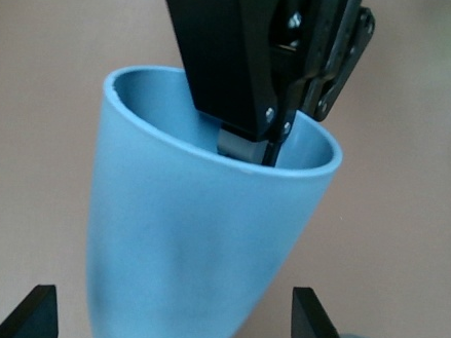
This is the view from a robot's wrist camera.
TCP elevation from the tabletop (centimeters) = 24.6
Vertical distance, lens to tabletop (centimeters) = 42.0
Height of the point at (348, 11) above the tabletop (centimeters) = 28.6
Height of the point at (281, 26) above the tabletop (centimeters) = 28.6
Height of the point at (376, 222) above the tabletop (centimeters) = 0.0
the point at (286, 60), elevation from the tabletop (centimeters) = 27.5
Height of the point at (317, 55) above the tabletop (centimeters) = 27.8
